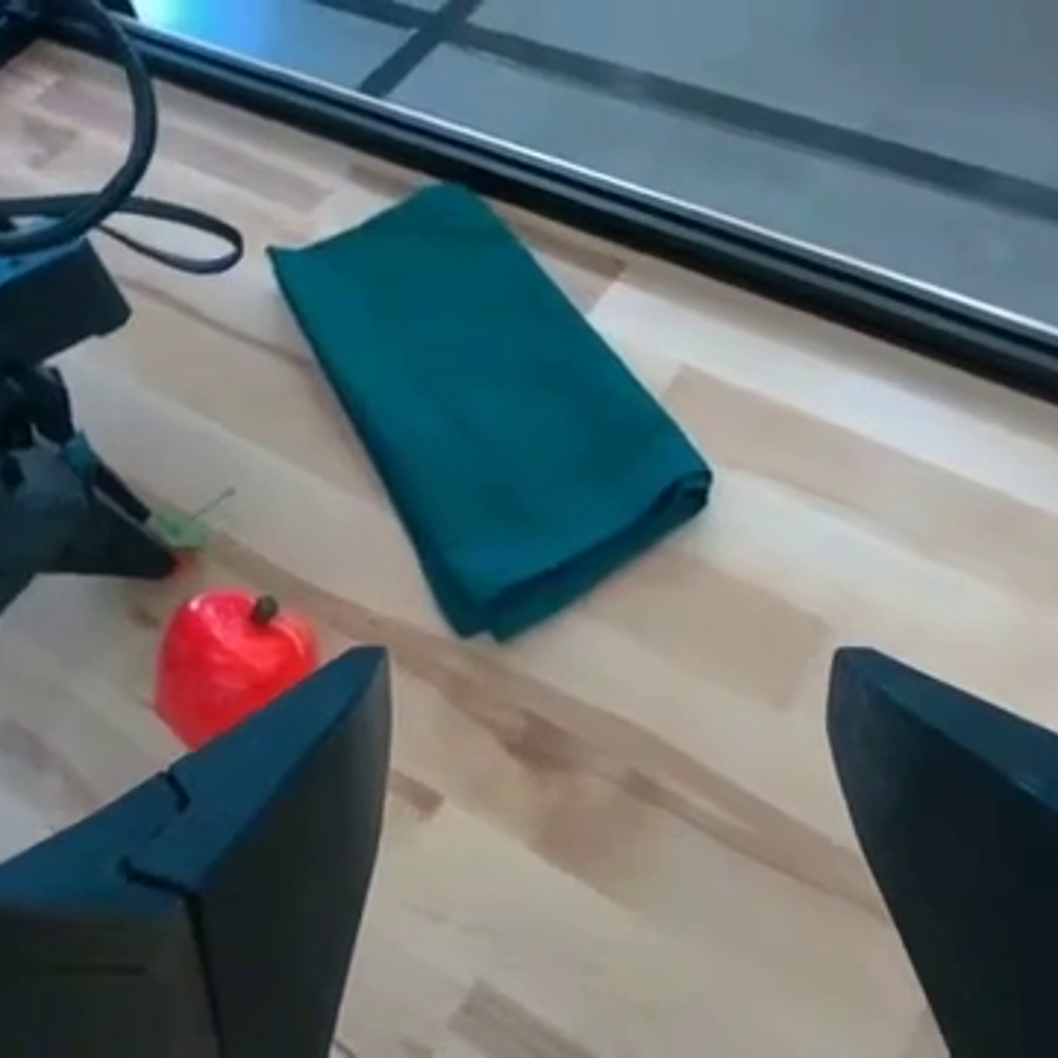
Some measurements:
- width of the dark green cloth located at (539, 465)? Answer in mm.
- I'd say 117 millimetres.
